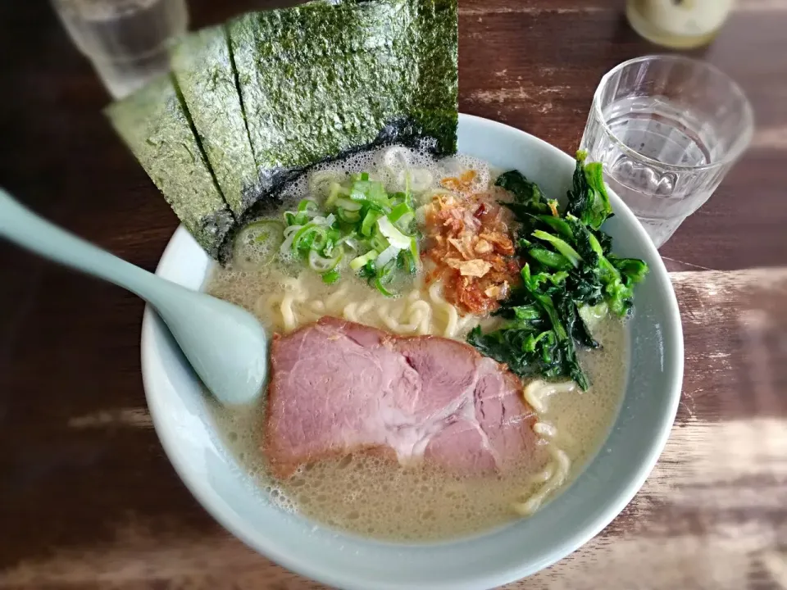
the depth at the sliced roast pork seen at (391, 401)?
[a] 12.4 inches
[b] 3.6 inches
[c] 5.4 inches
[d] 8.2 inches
[a] 12.4 inches
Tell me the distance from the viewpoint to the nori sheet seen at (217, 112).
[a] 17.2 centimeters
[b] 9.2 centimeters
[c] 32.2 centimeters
[c] 32.2 centimeters
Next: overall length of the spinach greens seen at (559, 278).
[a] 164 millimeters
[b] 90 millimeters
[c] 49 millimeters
[b] 90 millimeters
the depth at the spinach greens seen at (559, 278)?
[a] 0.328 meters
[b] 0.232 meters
[a] 0.328 meters
